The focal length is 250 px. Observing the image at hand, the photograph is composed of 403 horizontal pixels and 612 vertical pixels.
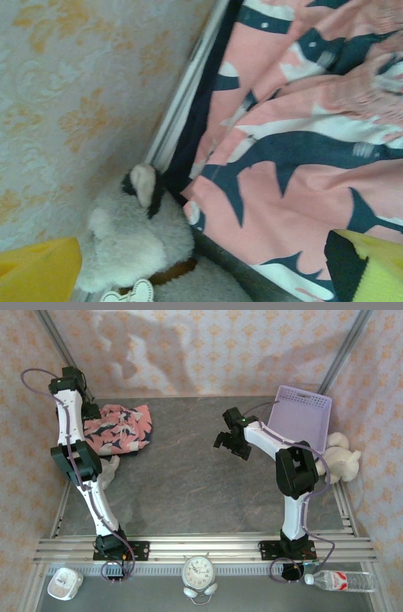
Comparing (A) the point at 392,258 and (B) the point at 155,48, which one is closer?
(A) the point at 392,258

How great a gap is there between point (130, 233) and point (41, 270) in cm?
14.1

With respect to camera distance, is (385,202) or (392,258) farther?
(385,202)

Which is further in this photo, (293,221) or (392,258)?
(293,221)

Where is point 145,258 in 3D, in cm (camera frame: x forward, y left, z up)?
(20.8, 4.4, -9.0)

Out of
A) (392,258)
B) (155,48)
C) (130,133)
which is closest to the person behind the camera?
(392,258)

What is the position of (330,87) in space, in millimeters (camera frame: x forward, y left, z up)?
(167, -90, 43)

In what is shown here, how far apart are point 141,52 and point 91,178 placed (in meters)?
0.138

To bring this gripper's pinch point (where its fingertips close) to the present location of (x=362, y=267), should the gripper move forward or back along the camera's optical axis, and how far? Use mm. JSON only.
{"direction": "back", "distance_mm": 21}

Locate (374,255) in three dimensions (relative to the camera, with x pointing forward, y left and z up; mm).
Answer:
(69, -49, -29)

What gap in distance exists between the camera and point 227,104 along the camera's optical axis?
0.726ft

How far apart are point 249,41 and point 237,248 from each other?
17.3 cm

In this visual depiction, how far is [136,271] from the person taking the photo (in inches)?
8.17

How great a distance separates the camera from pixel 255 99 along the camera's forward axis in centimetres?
19.5

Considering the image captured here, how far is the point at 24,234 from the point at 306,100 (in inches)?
9.87

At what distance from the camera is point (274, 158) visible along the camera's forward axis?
0.193m

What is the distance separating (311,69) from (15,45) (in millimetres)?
188

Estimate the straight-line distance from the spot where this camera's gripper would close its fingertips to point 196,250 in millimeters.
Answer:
192

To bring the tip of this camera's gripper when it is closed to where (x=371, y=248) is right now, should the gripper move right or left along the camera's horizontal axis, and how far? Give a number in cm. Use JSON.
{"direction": "right", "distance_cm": 5.0}

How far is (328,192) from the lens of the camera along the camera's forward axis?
18.6 centimetres

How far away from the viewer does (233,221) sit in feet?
0.648

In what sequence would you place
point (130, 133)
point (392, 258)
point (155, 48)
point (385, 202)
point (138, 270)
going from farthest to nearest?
point (130, 133) → point (155, 48) → point (138, 270) → point (385, 202) → point (392, 258)

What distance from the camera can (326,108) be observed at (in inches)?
6.73

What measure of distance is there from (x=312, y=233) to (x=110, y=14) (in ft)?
0.697

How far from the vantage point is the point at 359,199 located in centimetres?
18.1

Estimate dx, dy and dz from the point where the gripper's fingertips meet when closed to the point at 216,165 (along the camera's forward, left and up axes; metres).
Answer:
(0.106, -0.013, 0.024)

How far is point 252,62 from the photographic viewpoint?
0.678ft
